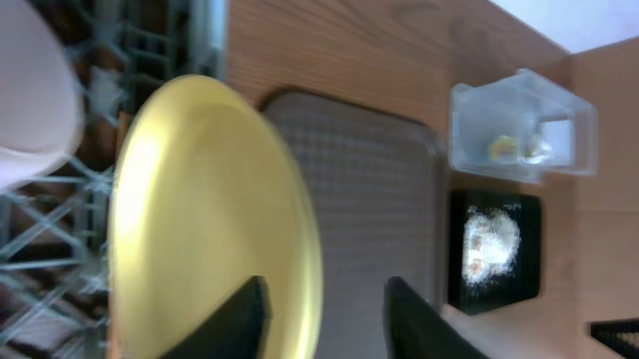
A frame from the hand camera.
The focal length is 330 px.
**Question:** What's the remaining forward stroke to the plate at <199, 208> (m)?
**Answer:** 0.103

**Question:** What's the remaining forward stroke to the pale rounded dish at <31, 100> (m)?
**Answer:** 0.085

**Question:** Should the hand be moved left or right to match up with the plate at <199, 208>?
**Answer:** left

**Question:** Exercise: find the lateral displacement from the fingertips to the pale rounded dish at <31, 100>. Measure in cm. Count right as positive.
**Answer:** -13.9

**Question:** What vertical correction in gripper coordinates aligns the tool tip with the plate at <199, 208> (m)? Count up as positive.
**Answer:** -0.033

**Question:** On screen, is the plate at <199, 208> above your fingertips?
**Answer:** yes

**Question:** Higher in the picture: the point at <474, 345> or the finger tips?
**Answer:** the finger tips

